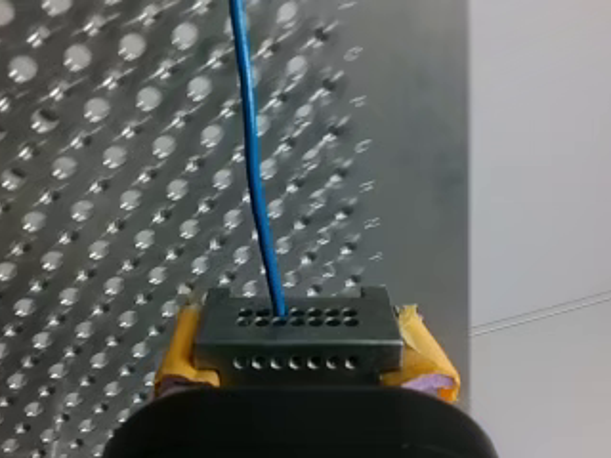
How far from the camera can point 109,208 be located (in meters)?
0.24

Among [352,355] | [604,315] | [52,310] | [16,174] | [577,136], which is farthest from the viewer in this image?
[604,315]

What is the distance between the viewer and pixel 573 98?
1051 mm

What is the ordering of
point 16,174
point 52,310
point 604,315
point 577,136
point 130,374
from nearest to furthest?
1. point 16,174
2. point 52,310
3. point 130,374
4. point 577,136
5. point 604,315

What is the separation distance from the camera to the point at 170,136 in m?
0.23

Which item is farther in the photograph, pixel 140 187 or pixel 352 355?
pixel 140 187

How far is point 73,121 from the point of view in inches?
8.71

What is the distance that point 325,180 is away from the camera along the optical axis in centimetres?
25.8

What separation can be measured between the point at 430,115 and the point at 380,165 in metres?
0.03

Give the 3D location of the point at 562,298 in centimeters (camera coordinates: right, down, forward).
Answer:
(56.6, 15.4, 128.8)

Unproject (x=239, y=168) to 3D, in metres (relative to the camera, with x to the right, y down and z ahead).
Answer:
(-0.028, -0.026, 0.246)

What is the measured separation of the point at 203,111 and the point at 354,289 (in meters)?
0.12

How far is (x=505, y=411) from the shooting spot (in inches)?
41.93

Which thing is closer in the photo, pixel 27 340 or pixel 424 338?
pixel 424 338

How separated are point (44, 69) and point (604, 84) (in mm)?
1068

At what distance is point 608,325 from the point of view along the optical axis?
1.23 metres

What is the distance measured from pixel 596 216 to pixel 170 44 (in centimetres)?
117.5

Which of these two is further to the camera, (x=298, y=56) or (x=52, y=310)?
(x=52, y=310)

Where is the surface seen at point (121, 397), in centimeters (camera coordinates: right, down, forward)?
(-9.5, 8.7, 29.2)

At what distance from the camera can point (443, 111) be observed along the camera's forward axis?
255mm

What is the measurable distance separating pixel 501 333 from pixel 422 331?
120.9 centimetres

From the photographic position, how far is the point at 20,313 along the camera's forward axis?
256 millimetres

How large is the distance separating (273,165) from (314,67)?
0.144ft
